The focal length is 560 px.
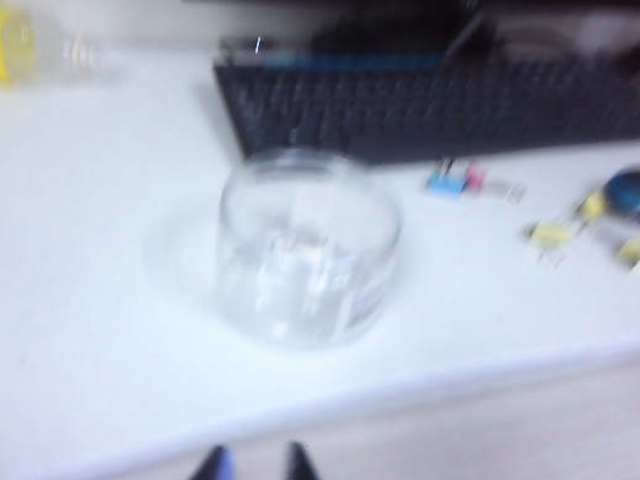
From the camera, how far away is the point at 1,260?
32.2 centimetres

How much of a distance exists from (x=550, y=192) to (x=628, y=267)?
0.089 metres

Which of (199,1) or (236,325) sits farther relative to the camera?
(199,1)

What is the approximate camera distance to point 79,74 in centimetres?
48.7

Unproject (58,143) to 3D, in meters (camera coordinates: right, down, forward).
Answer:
(-0.197, -0.073, 0.420)

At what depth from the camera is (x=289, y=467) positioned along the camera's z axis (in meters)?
0.309

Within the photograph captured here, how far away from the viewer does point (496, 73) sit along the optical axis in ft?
1.798

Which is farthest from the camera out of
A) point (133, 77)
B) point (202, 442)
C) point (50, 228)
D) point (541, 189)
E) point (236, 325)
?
point (133, 77)

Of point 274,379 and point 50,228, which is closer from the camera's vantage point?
point 274,379

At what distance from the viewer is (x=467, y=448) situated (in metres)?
0.331

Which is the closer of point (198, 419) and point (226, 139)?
point (198, 419)

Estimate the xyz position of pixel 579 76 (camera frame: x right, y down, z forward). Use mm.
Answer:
(263, -166, 570)

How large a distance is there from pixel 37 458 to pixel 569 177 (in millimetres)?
429

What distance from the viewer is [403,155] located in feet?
1.462

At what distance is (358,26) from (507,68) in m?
0.160

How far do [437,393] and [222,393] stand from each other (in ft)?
0.422

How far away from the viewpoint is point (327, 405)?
0.923 feet

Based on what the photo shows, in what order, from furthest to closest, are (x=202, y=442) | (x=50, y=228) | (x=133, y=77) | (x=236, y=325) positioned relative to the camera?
(x=133, y=77) → (x=50, y=228) → (x=236, y=325) → (x=202, y=442)

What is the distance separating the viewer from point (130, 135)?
440 millimetres

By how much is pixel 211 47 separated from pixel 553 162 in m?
0.360

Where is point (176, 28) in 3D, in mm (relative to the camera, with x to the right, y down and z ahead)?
(-148, -218, 576)

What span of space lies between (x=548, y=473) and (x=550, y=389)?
62 mm

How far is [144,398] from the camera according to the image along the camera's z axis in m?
0.266
